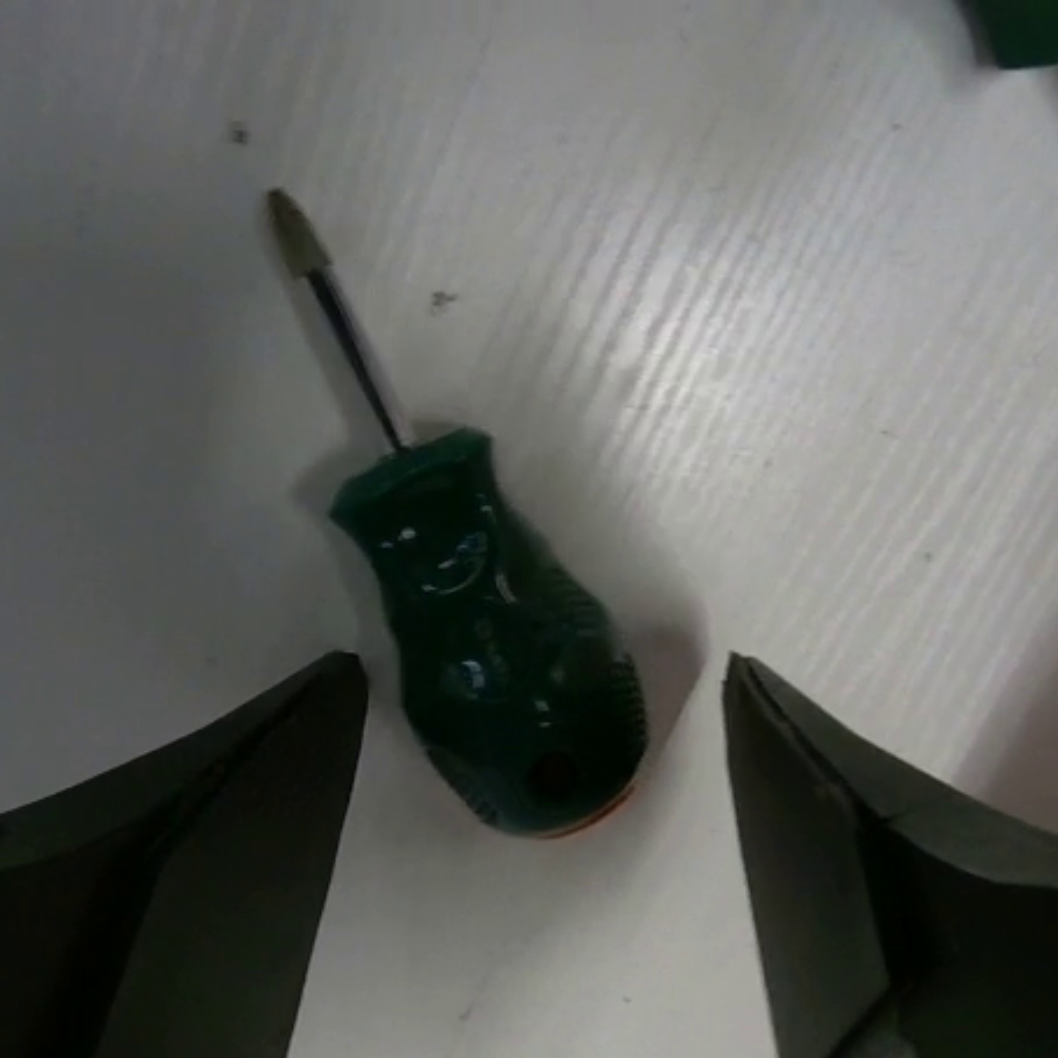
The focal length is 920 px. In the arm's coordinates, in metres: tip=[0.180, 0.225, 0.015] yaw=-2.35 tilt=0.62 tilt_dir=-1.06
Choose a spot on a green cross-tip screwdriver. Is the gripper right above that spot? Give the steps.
Green cross-tip screwdriver: at (495, 642)
Going straight down, the gripper lands at: (540, 674)
Error right in the picture ≈ -0.009 m
Error up in the picture ≈ 0.013 m
Picture right, in the arm's axes = (cos(yaw), sin(yaw)) = (cos(-2.35), sin(-2.35)) = (-0.703, -0.711)
Picture up, in the arm's axes = (-sin(yaw), cos(yaw)) = (0.711, -0.703)
Move = error right × picture right + error up × picture up = -0.009 × (-0.703, -0.711) + 0.013 × (0.711, -0.703) = (0.016, -0.003) m
Goal = tip + move = (0.180, 0.225) + (0.016, -0.003) = (0.196, 0.222) m
Distance to move = √(0.016² + (-0.003)²) = 0.016 m
Lined up (within 0.02 m)? 0.016 < 0.02, so yes
